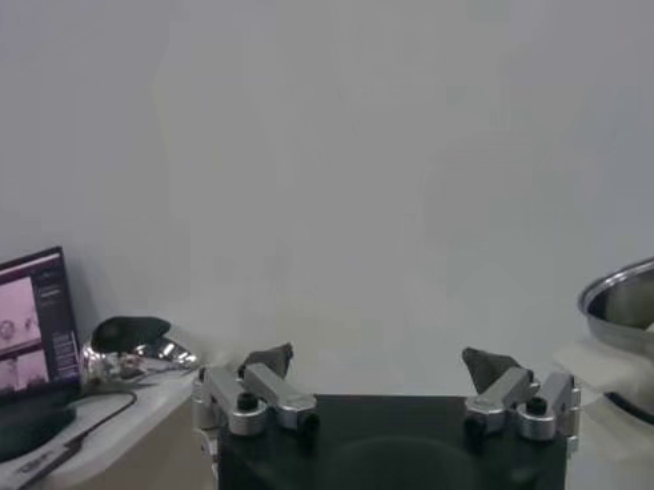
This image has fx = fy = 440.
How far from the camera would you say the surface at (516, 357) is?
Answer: Approximately 66.8cm
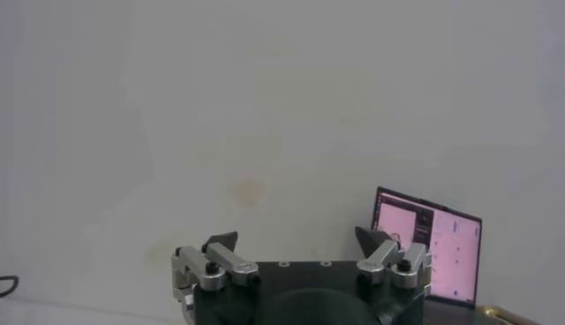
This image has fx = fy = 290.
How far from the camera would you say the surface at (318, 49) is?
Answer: Approximately 79.1cm
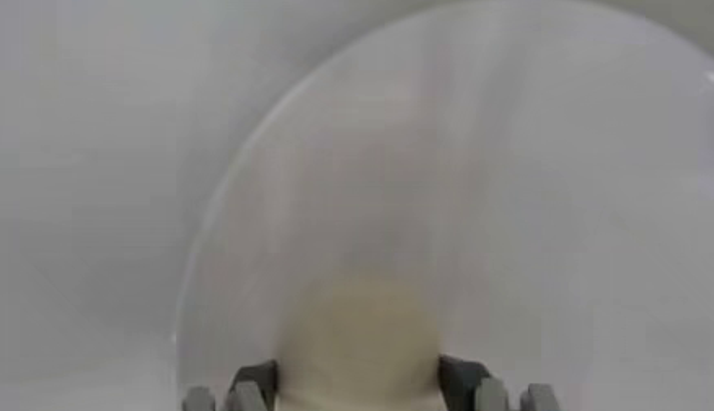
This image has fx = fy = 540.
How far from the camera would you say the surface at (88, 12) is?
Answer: Approximately 22.9cm
